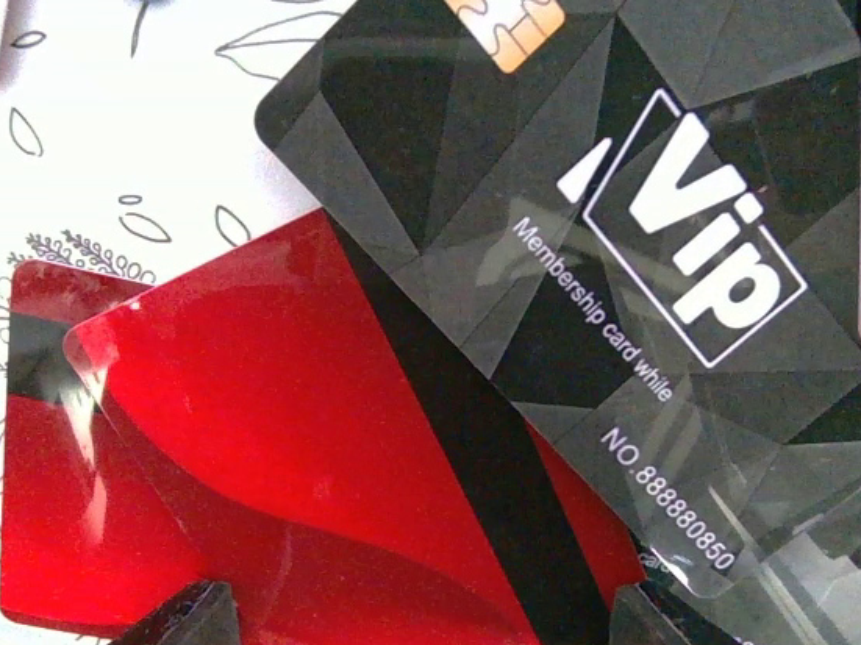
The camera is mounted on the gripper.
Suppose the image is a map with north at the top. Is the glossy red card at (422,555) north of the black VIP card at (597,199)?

no

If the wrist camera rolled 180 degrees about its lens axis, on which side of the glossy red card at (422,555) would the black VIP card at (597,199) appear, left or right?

left

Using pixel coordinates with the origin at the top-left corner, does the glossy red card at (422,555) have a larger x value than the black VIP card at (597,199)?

no

